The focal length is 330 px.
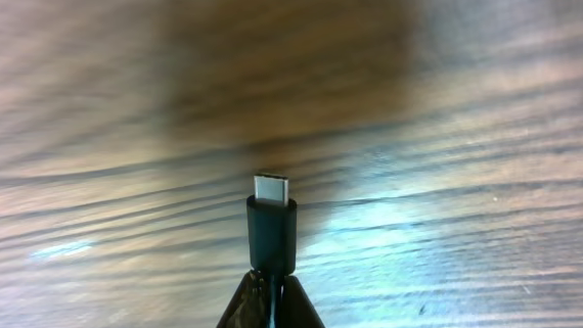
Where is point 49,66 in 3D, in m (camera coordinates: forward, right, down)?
(0.084, -0.063, -0.025)

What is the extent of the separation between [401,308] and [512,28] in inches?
3.48

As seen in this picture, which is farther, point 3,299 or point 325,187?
point 3,299

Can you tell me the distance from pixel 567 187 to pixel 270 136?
79 millimetres

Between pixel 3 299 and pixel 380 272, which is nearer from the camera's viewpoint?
pixel 380 272

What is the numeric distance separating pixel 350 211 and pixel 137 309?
9.1cm

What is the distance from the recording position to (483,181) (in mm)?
90

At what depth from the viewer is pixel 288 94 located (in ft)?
0.273

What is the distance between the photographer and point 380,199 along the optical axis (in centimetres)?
9.5

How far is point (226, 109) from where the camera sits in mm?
86

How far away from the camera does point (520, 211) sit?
0.306 feet

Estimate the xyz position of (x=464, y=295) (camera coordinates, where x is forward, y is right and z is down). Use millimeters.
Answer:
(109, 56, 43)

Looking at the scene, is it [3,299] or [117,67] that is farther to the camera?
[3,299]

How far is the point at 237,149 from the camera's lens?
91mm

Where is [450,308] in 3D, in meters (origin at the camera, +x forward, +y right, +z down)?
(0.111, 0.053, 0.048)

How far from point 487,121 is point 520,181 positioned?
0.068 ft

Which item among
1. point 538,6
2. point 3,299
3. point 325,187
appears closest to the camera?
point 538,6

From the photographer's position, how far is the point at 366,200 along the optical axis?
9.5cm

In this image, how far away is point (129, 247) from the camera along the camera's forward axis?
110 millimetres

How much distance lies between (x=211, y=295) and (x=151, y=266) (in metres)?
0.023

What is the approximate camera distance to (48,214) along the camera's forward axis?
106 millimetres

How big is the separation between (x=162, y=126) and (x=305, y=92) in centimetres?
4.0

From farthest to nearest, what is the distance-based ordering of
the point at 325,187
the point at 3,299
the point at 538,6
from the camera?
the point at 3,299 > the point at 325,187 > the point at 538,6
